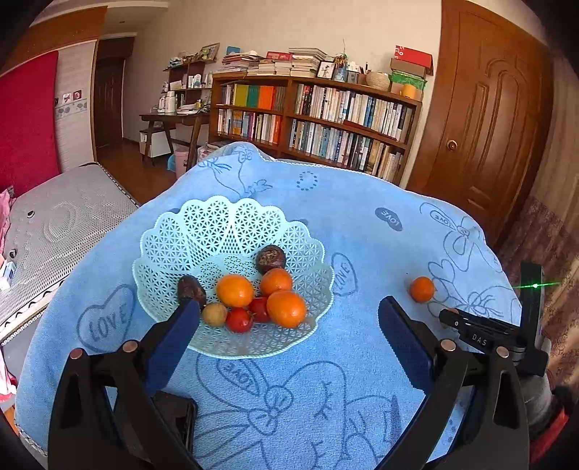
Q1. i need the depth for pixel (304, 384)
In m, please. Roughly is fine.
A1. That's 0.18 m.

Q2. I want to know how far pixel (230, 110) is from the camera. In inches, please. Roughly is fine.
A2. Close to 64 in.

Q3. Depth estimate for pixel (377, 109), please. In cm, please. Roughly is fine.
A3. Roughly 105 cm from the viewpoint.

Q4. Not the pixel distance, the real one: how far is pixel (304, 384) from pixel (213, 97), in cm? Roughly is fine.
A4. I'd say 208 cm.

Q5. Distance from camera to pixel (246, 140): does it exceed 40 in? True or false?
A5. True

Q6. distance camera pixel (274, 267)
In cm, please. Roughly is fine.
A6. I'd estimate 27 cm.

